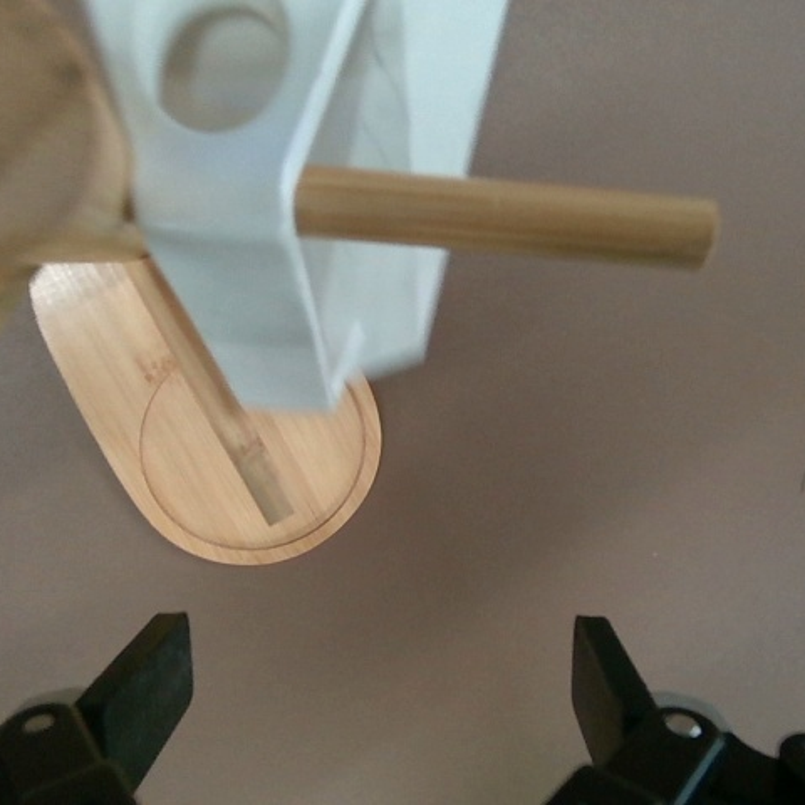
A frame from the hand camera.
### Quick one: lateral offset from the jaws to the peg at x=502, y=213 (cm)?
right by 2.0 cm

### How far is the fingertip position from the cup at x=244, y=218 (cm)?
approximately 11.8 cm

